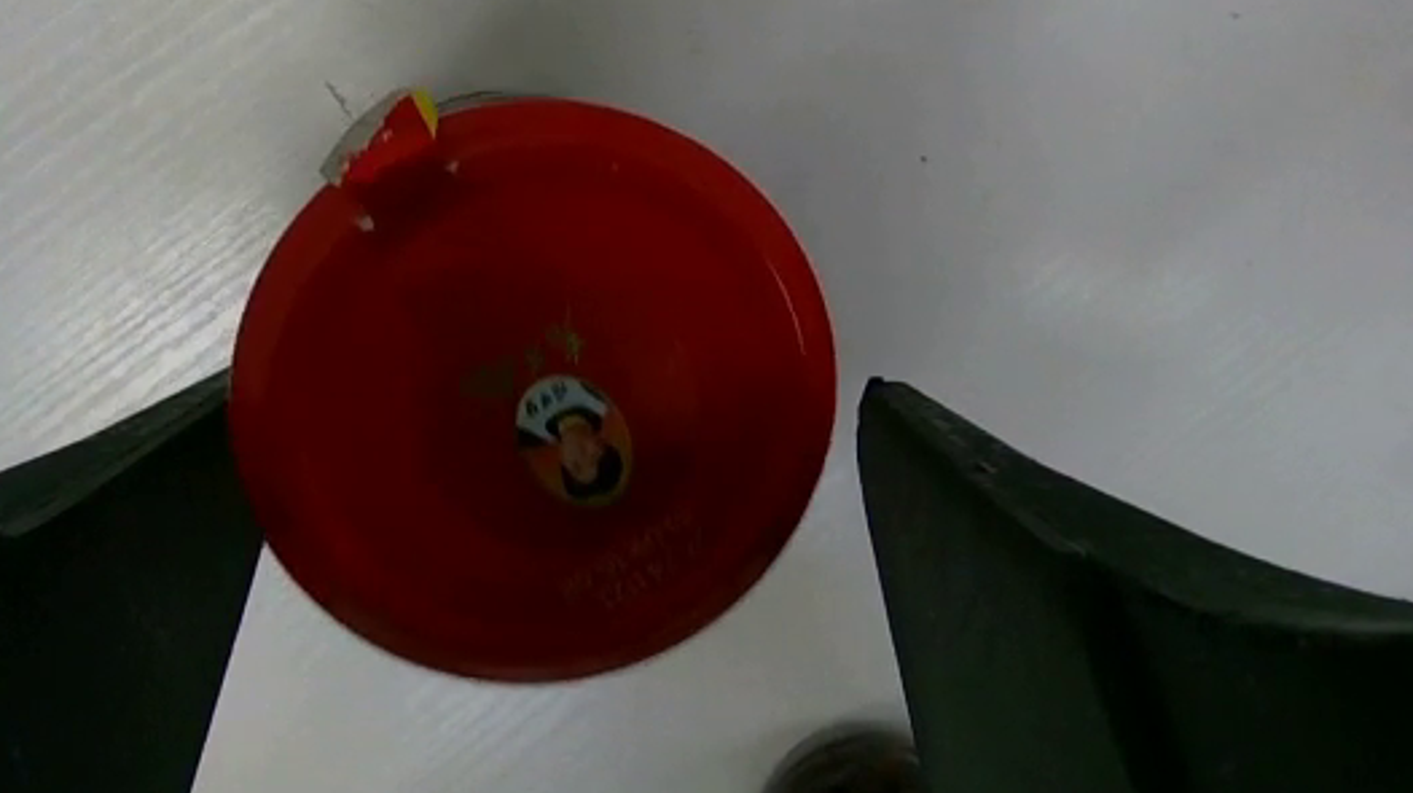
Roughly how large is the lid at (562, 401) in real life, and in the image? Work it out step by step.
Physical size ≈ 6.5 cm
Endpoints: (251, 297), (811, 484)
Size in the image = √((811 − 251)² + (484 − 297)²) = 590 px
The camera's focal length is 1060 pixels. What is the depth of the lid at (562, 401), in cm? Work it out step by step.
Depth = focal length × physical size / size in the image = 1060 × 6.5 / 590 = 11.7 cm
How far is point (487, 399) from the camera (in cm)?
11.8
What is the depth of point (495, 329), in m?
0.117
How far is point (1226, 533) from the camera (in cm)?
28.6
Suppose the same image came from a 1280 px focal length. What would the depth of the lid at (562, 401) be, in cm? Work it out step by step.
Depth = focal length × physical size / size in the image = 1280 × 6.5 / 590 = 14.1 cm
